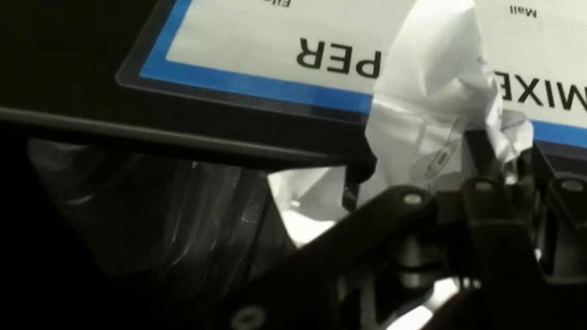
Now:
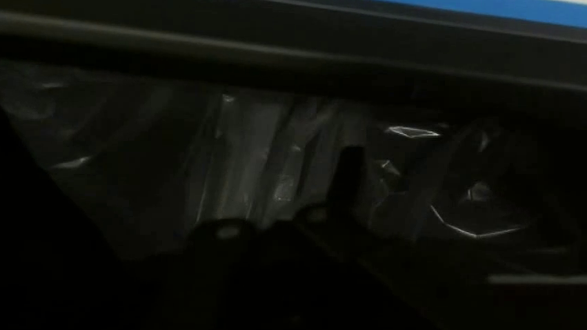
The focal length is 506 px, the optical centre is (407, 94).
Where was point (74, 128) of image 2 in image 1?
[84, 176]
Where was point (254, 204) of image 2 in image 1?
[221, 228]
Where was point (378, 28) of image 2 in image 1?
[323, 129]
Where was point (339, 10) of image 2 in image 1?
[297, 115]
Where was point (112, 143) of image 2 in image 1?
[110, 184]
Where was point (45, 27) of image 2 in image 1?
[93, 126]
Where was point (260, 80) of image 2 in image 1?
[239, 163]
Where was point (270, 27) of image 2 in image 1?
[249, 129]
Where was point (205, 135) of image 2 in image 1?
[181, 169]
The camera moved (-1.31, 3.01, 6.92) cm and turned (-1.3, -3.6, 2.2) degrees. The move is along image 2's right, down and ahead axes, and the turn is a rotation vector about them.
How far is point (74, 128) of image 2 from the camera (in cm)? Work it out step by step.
Match in image 1: (84, 176)
Lens distortion: small
Corrected for the turn = (84, 176) rotated by (1.3, 3.6, -2.2) degrees = (131, 173)
Parallax in x = 131 - 74 = 57 px
Pixels from centre = 131 - 407 = -276 px
Depth = (focal length * move right - pixels from centre * move ahead) / parallax = (506 * (-1.31) - (-276) * 6.92) / 57 = (-662.86 - (-1909.92)) / 57 = 1247.06 / 57 = 21.9 cm
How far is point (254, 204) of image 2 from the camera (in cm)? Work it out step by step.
Match in image 1: (221, 228)
Lens distortion: small
Corrected for the turn = (221, 228) rotated by (1.3, 3.6, -2.2) degrees = (262, 219)
Parallax in y = 219 - 204 = 15 px
Pixels from centre = 219 - 94 = 125 px
Depth = (focal length * move down - pixels from centre * move ahead) / parallax = (506 * 3.01 - 125 * 6.92) / 15 = (1523.06 - 865) / 15 = 658.06 / 15 = 43.9 cm
